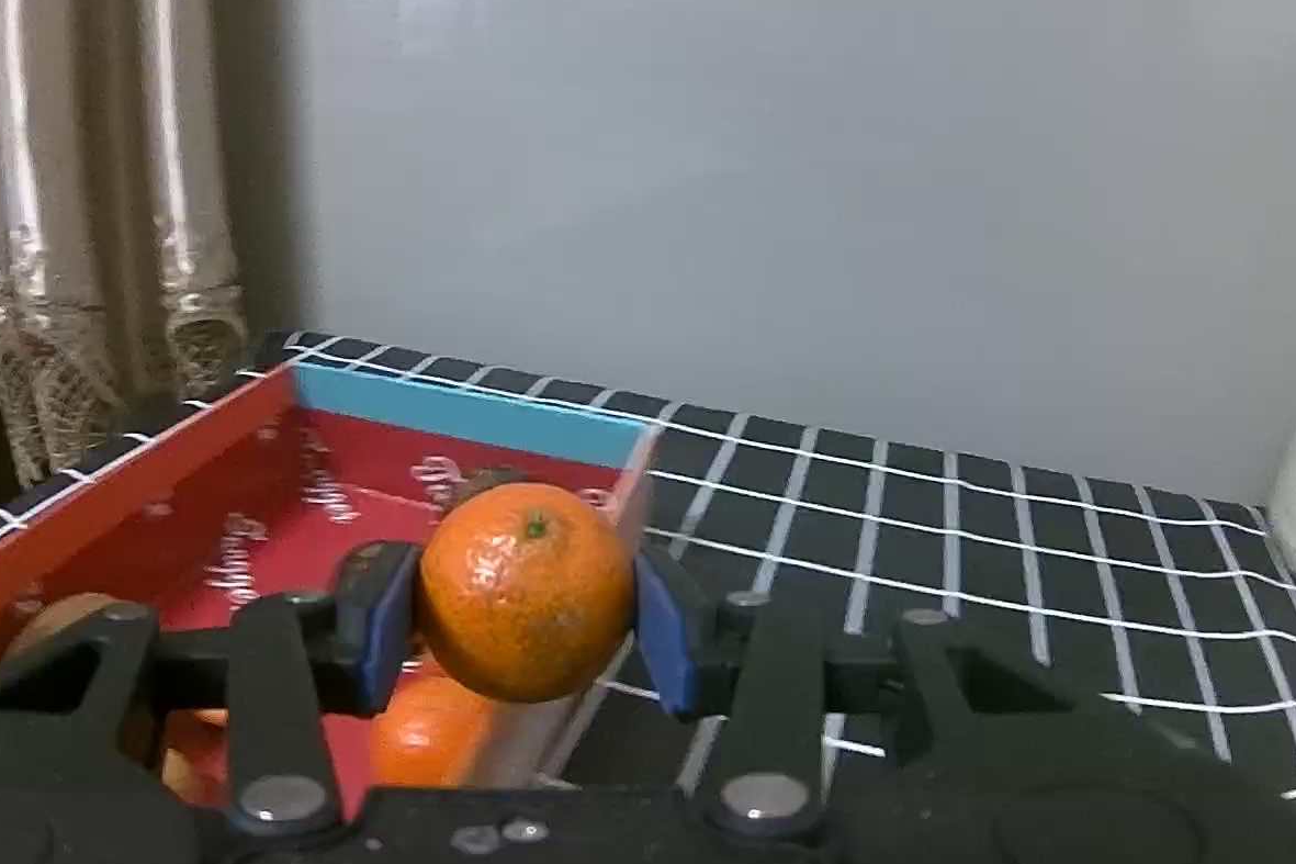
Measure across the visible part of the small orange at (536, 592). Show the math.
Actual span ≈ 3.1 cm
Edges: (418, 592), (633, 592)
Span in the image = 633 - 418 = 215 px
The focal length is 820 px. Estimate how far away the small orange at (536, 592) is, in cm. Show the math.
Depth = focal length × actual span / span in the image = 820 × 3.1 / 215 = 11.8 cm
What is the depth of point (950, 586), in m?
0.289
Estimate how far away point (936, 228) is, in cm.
39.1
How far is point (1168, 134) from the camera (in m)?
0.312
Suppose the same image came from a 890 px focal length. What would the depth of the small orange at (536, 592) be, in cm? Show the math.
Depth = focal length × actual span / span in the image = 890 × 3.1 / 215 = 12.8 cm
